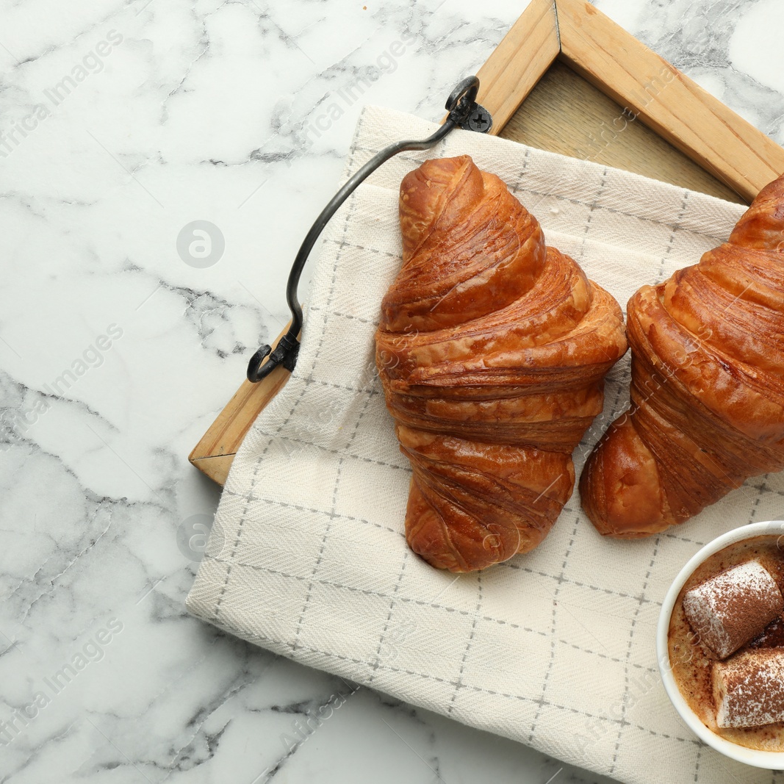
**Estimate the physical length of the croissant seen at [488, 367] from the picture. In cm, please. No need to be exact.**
14 cm end to end.

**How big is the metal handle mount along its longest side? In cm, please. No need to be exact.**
I'd say 14 cm.

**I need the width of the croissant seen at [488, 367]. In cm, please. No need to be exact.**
I'd say 8 cm.

